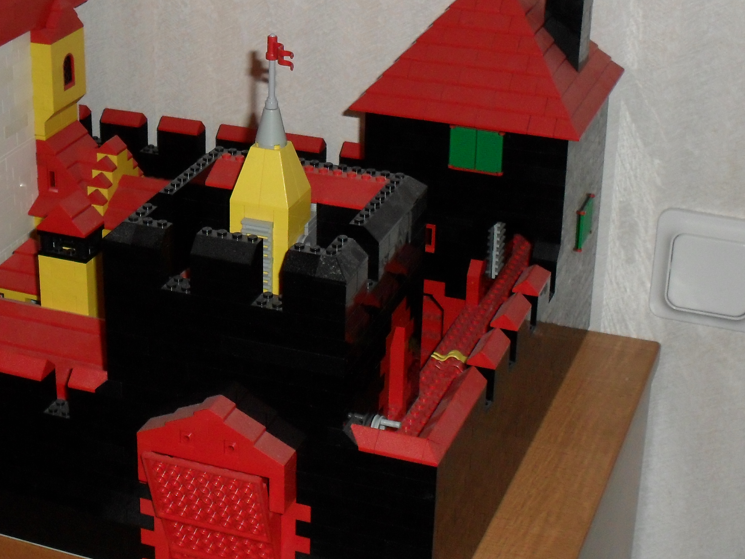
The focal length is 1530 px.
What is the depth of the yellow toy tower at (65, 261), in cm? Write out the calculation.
Endpoints: (76, 191), (76, 314)
Actual span ≈ 7.0 cm
Span in pixels = 314 − 191 = 123 px
Distance from the camera = focal length × actual span ÷ span in pixels = 1530 × 7.0 ÷ 123 = 87.1 cm
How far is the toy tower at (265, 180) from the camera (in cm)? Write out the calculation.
Endpoints: (271, 35), (271, 294)
Actual span ≈ 13.3 cm
Span in pixels = 294 − 35 = 259 px
Distance from the camera = focal length × actual span ÷ span in pixels = 1530 × 13.3 ÷ 259 = 78.6 cm
